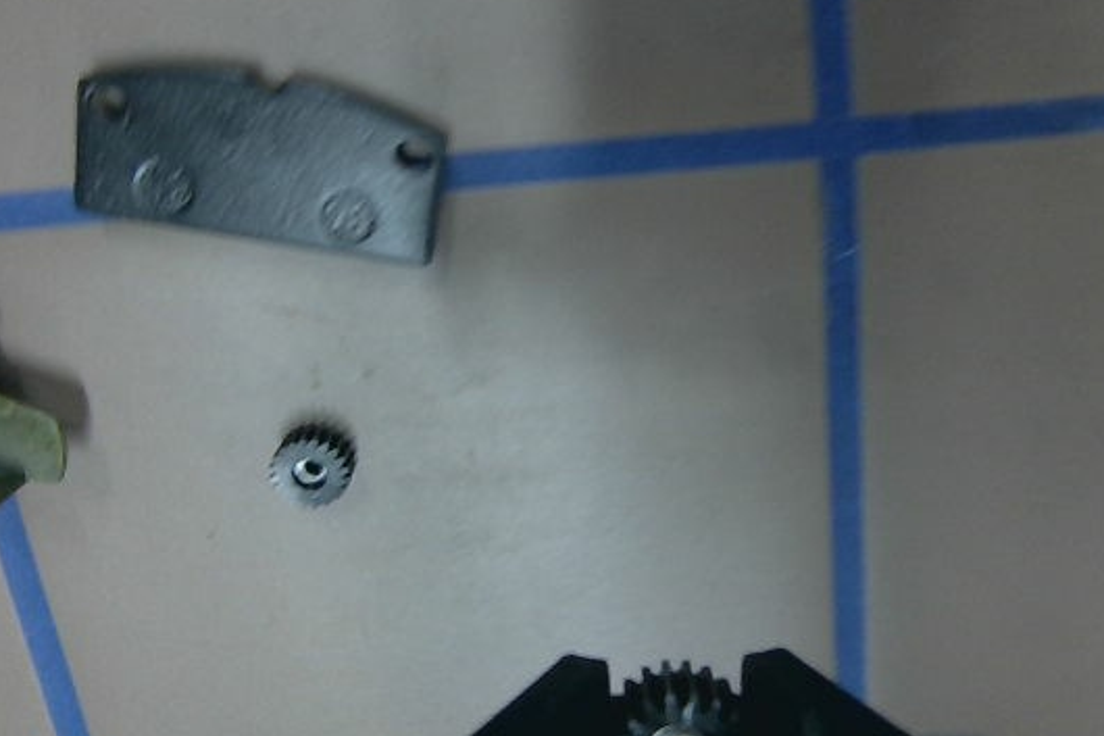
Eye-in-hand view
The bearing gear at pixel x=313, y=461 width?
0.021 meters.
